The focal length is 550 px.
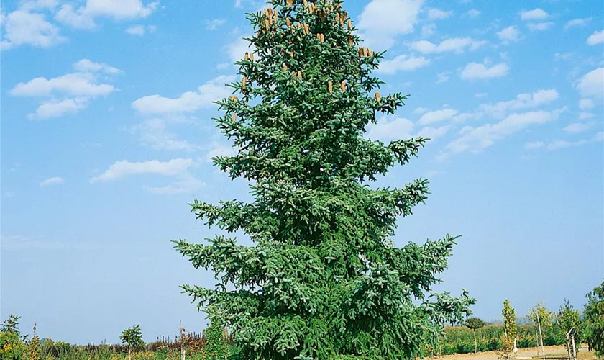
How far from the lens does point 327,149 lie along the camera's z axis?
9.99m

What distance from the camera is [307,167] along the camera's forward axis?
10.2 metres

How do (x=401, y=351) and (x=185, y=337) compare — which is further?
(x=185, y=337)

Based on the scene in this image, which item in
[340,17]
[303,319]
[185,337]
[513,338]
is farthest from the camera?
[513,338]

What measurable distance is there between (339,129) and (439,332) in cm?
388

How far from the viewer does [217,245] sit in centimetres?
912

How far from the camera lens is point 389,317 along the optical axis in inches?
355

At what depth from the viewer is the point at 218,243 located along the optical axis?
9.09 m

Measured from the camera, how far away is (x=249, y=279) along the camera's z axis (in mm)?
9836

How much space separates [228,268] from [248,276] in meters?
0.37

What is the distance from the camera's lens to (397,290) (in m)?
8.25

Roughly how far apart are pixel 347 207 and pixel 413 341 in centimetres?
251

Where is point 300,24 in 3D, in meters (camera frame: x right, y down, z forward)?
(-0.03, -2.99, 10.59)

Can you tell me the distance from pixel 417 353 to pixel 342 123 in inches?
164

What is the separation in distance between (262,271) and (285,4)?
5.39 m

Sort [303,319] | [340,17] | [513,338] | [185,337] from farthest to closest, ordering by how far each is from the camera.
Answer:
[513,338] → [185,337] → [340,17] → [303,319]

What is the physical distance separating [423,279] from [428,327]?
1.04 meters

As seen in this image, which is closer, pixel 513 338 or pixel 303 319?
pixel 303 319

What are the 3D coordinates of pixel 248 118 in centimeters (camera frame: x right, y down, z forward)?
(-100, -115, 1030)

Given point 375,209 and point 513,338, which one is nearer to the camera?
point 375,209

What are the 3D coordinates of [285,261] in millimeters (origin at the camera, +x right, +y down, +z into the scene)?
(-278, 1332, 9094)

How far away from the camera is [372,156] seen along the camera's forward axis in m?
10.3

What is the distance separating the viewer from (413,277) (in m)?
10.1
